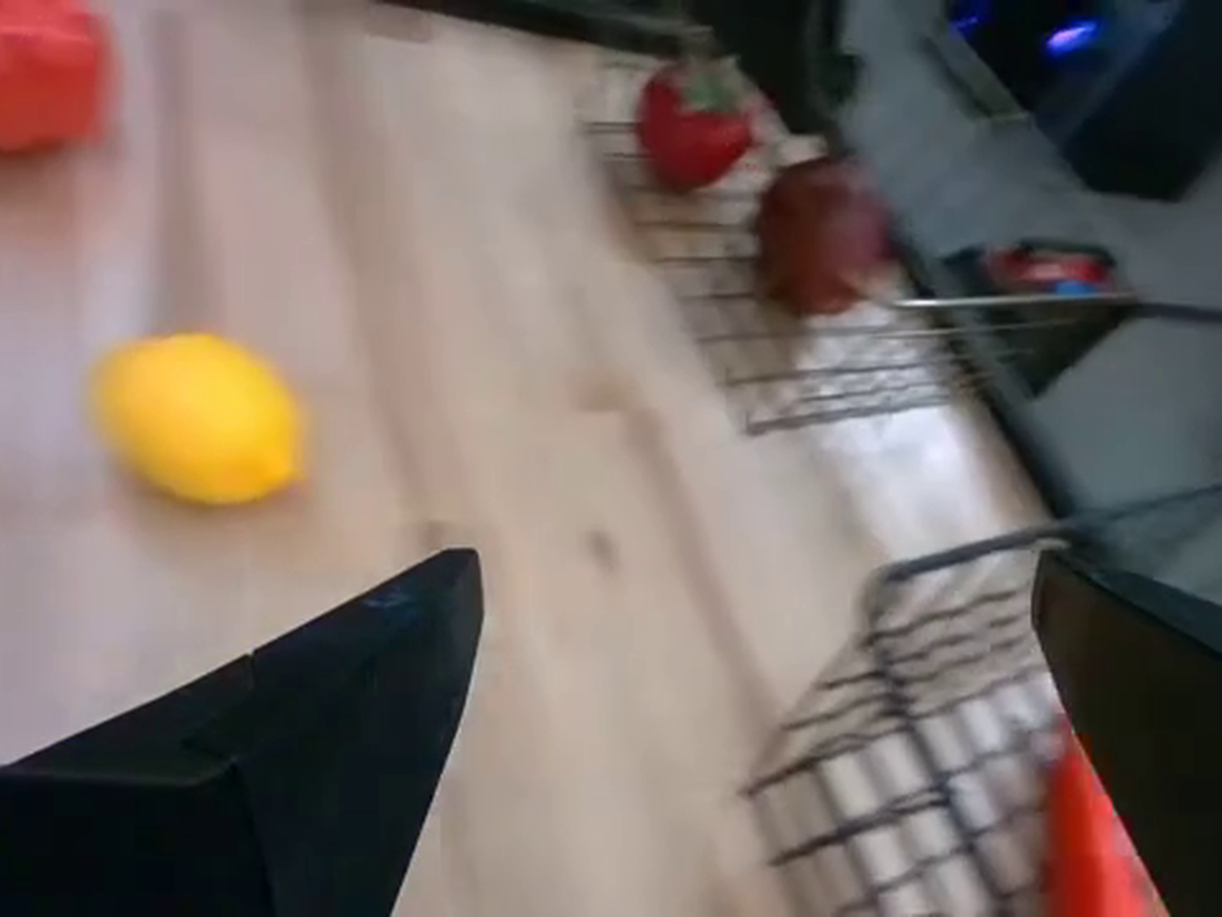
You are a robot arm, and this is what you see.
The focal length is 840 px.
Does the red tomato near (691, 115) measure wider than 5in across?
no
Which is farther from the spot the photo was taken from, the yellow lemon near (199, 416) or the red tomato near (691, 115)?
red tomato
